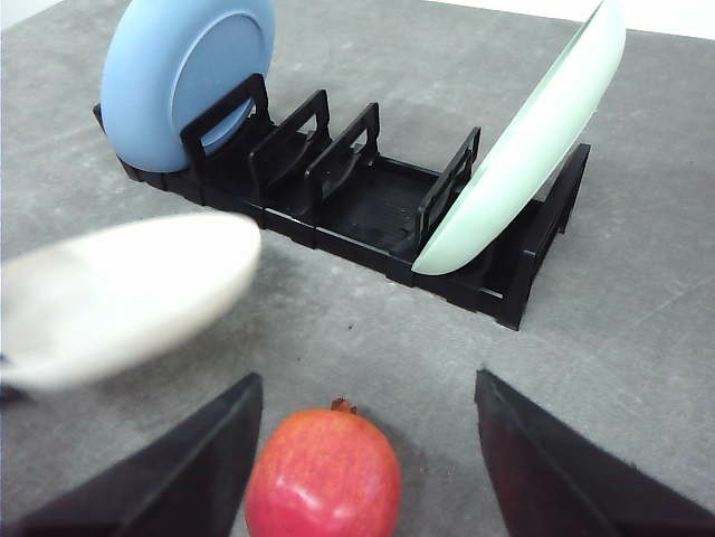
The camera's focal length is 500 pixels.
(1) Where along the depth axis is the blue plate at pixel (184, 67), counting from the camera? Answer in cm.
Solution: 38.0
(2) What distance separates point (286, 29) from the camera? Answer in cm.
Solution: 69.6
(3) Between the black dish rack at pixel (358, 201) and point (55, 284), how far is it? Answer in cm.
Solution: 24.0
(4) Quick one: the pomegranate at pixel (325, 476) or point (413, 140), which is farther out from the camera?
Solution: point (413, 140)
(5) what depth is the blurred white plate at pixel (124, 295) at
Answer in cm.
Solution: 31.7
(6) Looking at this photo, what's the depth of the black dish rack at pixel (358, 201)? Answer in cm.
Solution: 45.1
(7) From the camera, how far is point (241, 29)? Answer in cm.
Solution: 41.5
(8) Which one is farther, camera-wise: point (55, 284) or point (531, 142)?
Solution: point (55, 284)
